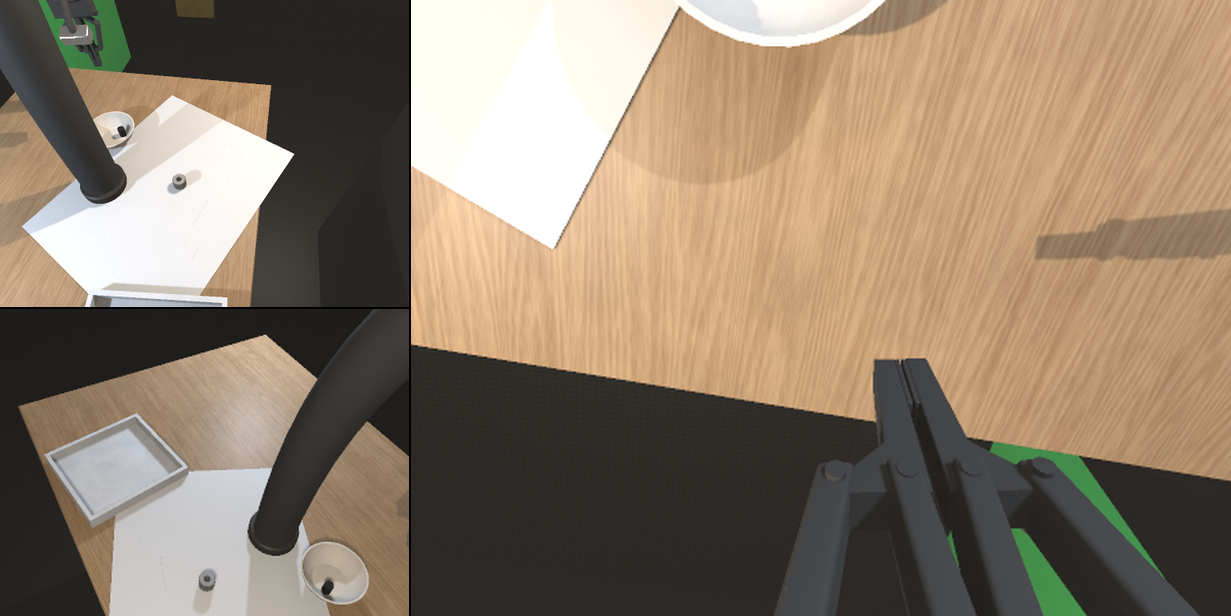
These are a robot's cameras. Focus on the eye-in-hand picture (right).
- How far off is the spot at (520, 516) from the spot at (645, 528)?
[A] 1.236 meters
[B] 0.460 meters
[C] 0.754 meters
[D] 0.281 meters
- [B]
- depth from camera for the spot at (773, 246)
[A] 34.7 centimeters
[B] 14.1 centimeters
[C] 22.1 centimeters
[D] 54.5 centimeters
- [C]
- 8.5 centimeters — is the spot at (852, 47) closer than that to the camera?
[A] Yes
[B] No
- [B]
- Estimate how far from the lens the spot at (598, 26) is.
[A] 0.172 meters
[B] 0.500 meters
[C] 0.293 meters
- [A]
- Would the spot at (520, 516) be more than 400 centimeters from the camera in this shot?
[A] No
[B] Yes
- [A]
